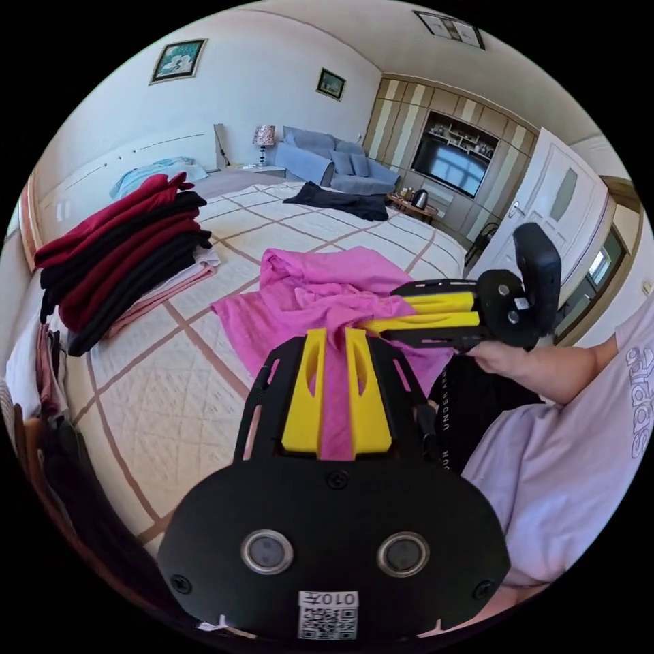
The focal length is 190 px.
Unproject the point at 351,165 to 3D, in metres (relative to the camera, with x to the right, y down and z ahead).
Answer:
(0.353, -2.538, 2.199)

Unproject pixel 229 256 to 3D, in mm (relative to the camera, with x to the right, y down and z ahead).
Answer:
(-201, -157, 341)

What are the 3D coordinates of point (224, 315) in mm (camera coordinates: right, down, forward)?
(-126, -22, 211)

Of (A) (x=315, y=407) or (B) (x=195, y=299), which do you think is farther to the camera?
(B) (x=195, y=299)

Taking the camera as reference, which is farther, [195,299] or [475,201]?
[475,201]

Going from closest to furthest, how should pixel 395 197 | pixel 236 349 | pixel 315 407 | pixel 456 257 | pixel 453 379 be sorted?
1. pixel 315 407
2. pixel 236 349
3. pixel 453 379
4. pixel 456 257
5. pixel 395 197

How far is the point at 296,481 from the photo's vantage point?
46 mm

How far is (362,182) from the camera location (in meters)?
1.949

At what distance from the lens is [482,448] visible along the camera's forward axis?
8.20 inches

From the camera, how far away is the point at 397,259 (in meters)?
0.446

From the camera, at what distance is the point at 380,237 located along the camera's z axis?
51.8cm

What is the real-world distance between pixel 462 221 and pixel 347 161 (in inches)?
84.57

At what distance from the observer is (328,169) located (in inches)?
55.62

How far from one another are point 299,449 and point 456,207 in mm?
3889

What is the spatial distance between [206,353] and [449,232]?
3821mm

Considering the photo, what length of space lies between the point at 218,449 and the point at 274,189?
99.4 centimetres

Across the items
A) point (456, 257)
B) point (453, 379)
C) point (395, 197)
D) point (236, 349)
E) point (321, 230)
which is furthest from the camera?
point (395, 197)

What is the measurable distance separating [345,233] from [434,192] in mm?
3430

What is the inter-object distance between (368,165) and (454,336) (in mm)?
3666

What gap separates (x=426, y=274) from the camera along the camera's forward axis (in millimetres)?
438

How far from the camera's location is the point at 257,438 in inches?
2.45

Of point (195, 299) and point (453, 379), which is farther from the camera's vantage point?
point (453, 379)

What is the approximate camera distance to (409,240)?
0.549 metres
